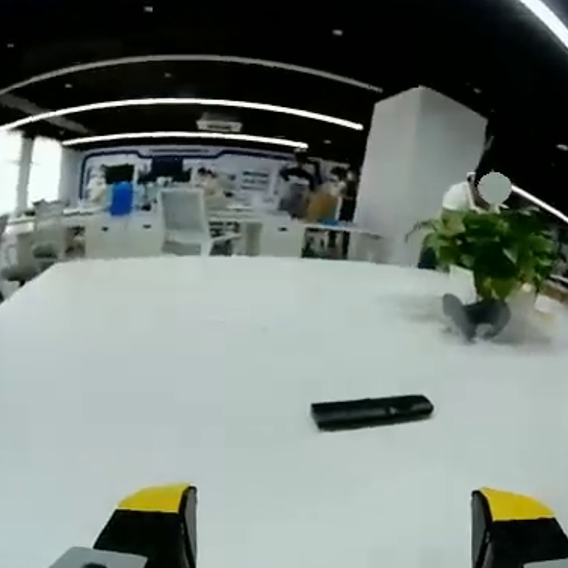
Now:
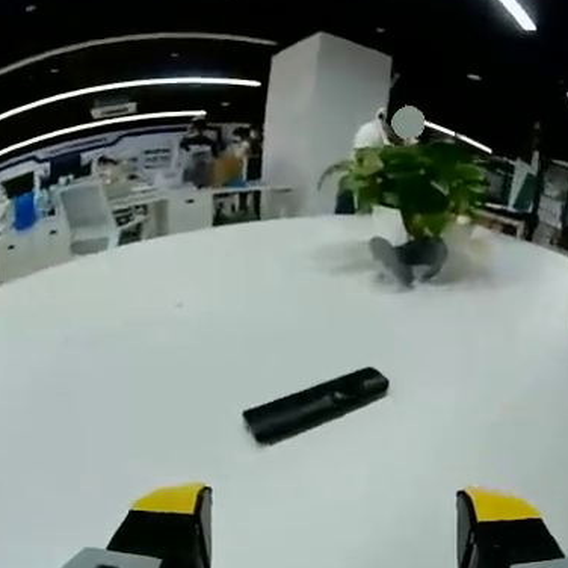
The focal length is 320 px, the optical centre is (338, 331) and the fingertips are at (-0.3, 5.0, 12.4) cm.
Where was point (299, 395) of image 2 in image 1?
[358, 402]
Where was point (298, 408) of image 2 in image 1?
[357, 411]
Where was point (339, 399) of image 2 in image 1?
[392, 412]
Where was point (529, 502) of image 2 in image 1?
[543, 503]
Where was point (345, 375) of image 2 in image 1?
[399, 396]
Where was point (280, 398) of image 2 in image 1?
[342, 401]
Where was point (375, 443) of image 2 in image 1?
[413, 449]
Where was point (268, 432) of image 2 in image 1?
[329, 422]
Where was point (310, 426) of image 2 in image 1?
[365, 426]
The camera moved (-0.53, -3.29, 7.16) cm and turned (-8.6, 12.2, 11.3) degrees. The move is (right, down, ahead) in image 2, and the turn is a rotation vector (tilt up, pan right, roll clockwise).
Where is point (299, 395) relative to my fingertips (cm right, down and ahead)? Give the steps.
In image 1: (358, 402)
Lens distortion: small
Without the rotation = (358, 402) rotated by (8.6, -12.2, -11.3) degrees = (299, 355)
Parallax in y = 355 − 395 = -40 px
Pixels from centre = 355 − 331 = 24 px
Depth = (focal length × move down − pixels from centre × move ahead) / parallax = (320 × (-3.29) − 24 × 7.16) / (-40) = (-1052.8 − 171.84) / (-40) = -1224.64 / (-40) = 30.6 cm
Right of the camera ≈ -3.8 cm
Down from the camera ≈ 6.3 cm
Offset = (right, down, depth) − fingertips = (-3.8, 6.3, 30.6) − (-0.3, 5.0, 12.4) = (-3.5, 1.3, 18.2) cm
Between the fingers? no
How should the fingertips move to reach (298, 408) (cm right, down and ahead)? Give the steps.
In image 1: (357, 411)
Lens distortion: small
Without the rotation = (357, 411) rotated by (8.6, -12.2, -11.3) degrees = (300, 363)
Parallax in y = 363 − 408 = -45 px
Pixels from centre = 363 − 331 = 32 px
Depth = (focal length × move down − pixels from centre × move ahead) / parallax = (320 × (-3.29) − 32 × 7.16) / (-45) = (-1052.8 − 229.12) / (-45) = -1281.92 / (-45) = 28.5 cm
Right of the camera ≈ -3.6 cm
Down from the camera ≈ 7.1 cm
Offset = (right, down, depth) − fingertips = (-3.6, 7.1, 28.5) − (-0.3, 5.0, 12.4) = (-3.3, 2.1, 16.1) cm
Between the fingers? no
